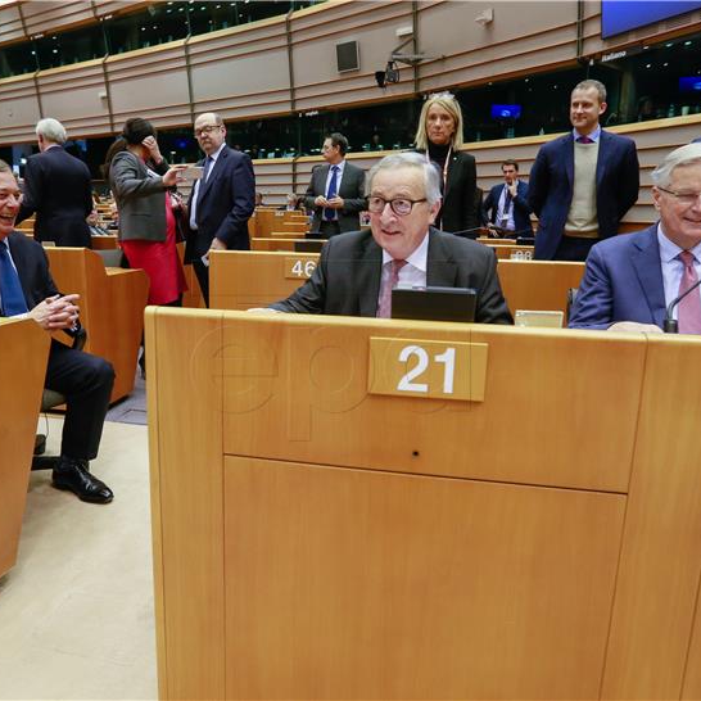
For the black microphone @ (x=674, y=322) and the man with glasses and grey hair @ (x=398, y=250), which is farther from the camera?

The man with glasses and grey hair

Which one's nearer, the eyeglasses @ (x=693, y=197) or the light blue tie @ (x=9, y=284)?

The eyeglasses

